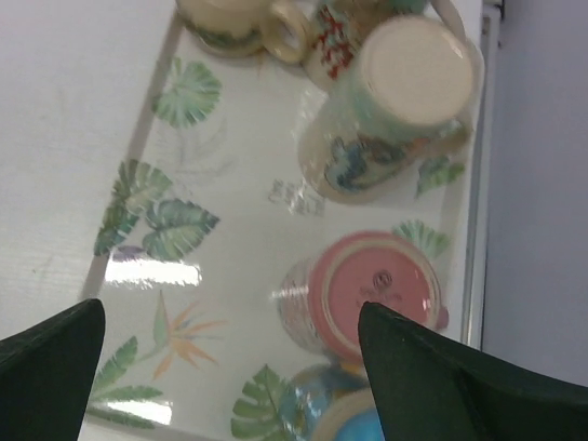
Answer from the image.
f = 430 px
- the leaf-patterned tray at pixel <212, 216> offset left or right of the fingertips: Left: 2.1 centimetres.
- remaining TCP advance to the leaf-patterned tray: 19.2 centimetres.
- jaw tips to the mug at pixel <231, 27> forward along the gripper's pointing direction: 29.4 centimetres.
